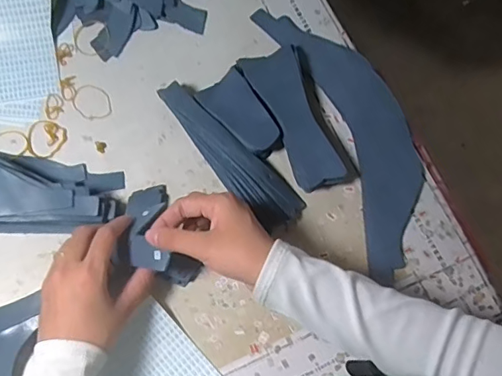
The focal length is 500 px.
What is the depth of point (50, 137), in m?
0.52
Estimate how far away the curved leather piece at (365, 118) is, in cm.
52.4
